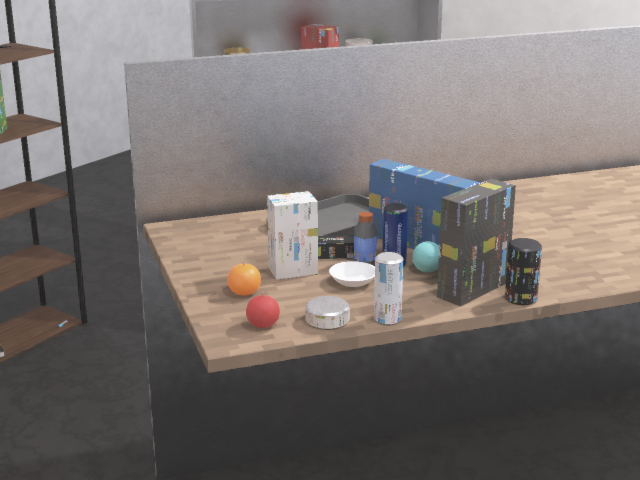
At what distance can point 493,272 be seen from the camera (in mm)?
2096

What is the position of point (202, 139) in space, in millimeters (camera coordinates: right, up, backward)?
(-283, 242, -2468)

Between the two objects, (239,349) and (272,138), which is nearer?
(239,349)

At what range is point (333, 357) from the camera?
9.233 feet

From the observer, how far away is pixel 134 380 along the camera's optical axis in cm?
327.5

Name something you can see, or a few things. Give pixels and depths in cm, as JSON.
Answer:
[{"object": "bottle", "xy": [365, 239], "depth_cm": 219.5}]

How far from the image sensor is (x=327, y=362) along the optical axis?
2814mm

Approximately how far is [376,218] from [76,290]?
1.88m

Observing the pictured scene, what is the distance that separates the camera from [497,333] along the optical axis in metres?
2.96

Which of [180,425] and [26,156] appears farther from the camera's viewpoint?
[26,156]

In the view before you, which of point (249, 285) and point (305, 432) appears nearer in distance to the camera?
point (249, 285)

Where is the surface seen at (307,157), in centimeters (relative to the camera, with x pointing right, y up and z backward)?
(-3.1, 20.7, -257.3)

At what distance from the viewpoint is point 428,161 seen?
2.69 m

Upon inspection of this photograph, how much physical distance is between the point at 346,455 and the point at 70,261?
49.56 inches

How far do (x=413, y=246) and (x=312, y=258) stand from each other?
0.27 m

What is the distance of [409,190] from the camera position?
2274 mm

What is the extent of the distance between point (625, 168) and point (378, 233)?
0.88m

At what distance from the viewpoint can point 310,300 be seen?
199.2 centimetres
